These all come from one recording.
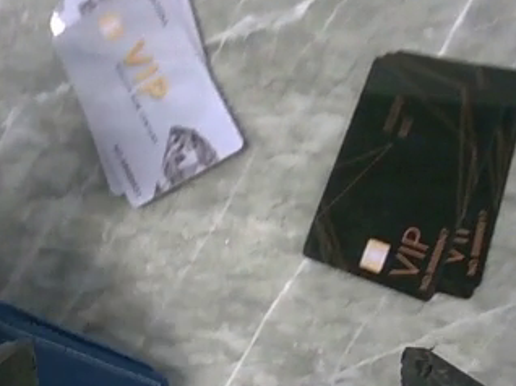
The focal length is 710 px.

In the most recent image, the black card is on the right.
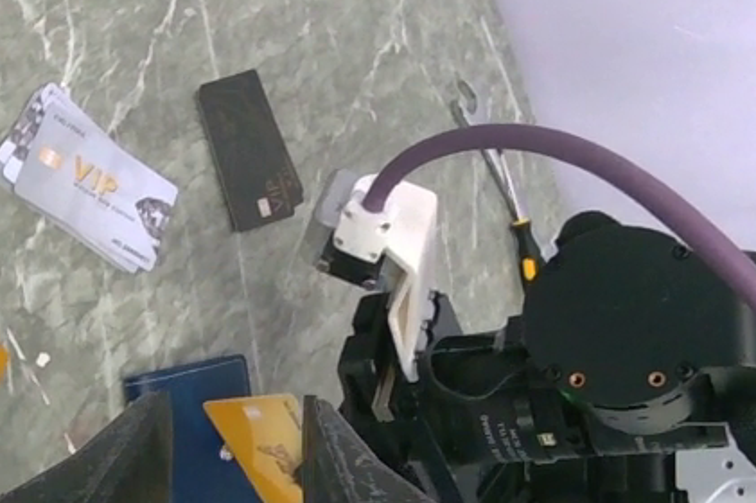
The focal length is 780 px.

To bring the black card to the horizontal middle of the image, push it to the right.
